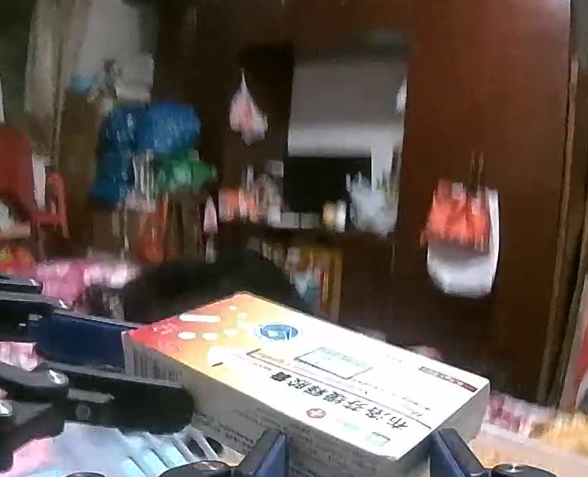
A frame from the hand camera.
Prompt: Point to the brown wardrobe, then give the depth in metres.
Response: (480, 142), 2.35 meters

